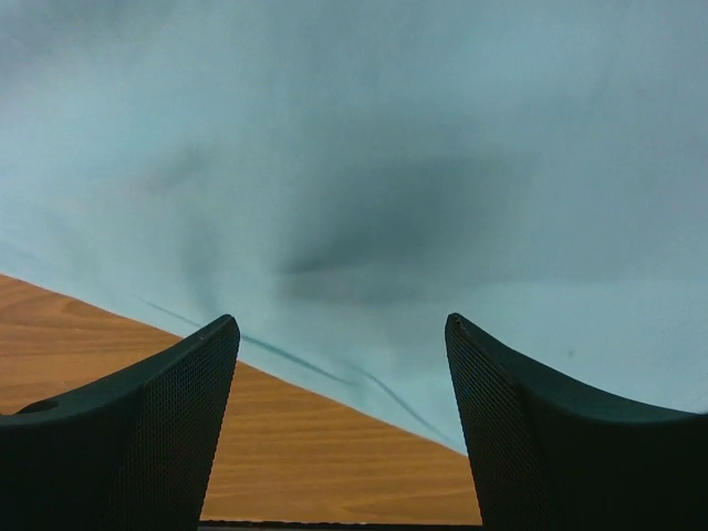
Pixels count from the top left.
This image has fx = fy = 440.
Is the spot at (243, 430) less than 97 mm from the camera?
no
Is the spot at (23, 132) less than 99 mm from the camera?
no
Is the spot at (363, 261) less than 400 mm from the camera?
yes
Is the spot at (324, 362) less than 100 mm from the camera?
no
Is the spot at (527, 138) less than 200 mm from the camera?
yes
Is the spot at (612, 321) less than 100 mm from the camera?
no
